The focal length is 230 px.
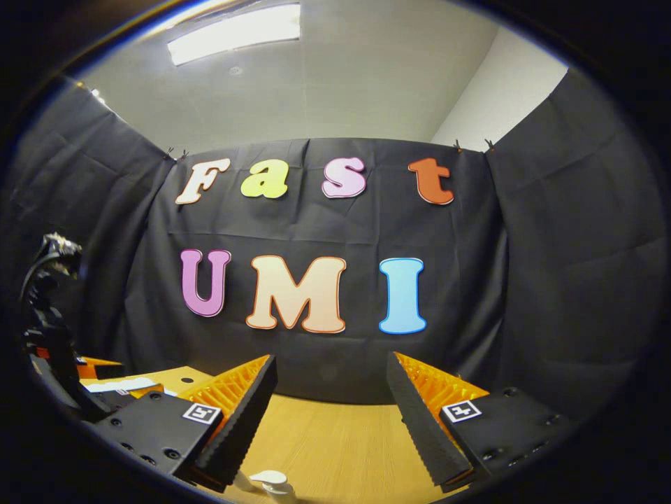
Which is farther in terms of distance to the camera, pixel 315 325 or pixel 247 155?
pixel 247 155

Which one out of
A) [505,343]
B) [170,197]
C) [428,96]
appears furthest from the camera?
[428,96]

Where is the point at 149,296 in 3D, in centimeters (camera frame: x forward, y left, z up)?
(81.1, 93.4, -24.4)

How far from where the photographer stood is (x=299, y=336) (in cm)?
74.9

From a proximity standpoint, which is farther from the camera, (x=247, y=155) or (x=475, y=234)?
(x=247, y=155)

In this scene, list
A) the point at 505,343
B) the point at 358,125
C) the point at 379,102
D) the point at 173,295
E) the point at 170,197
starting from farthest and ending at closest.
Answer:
1. the point at 358,125
2. the point at 379,102
3. the point at 170,197
4. the point at 173,295
5. the point at 505,343

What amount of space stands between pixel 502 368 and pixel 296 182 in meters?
1.30

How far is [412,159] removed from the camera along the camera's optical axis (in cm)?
96.4

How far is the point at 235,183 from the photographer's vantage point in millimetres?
1003

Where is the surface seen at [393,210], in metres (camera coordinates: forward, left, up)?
(0.891, -0.238, 0.196)

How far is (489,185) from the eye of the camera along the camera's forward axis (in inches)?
33.58

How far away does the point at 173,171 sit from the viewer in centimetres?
107.2

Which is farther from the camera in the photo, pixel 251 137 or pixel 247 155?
pixel 251 137

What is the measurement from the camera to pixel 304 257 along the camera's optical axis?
0.85 metres

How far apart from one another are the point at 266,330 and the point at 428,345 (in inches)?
23.67

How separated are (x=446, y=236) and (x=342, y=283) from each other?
47.0 cm

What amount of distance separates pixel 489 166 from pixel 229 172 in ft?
4.49

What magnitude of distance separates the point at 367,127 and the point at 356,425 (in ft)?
9.34

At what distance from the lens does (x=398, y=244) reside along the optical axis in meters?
0.84

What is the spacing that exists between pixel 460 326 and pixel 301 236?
0.74 meters

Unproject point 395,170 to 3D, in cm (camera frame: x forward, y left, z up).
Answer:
(95.5, -28.1, 43.1)

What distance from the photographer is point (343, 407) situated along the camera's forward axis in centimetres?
65.0

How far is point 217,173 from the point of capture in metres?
1.04
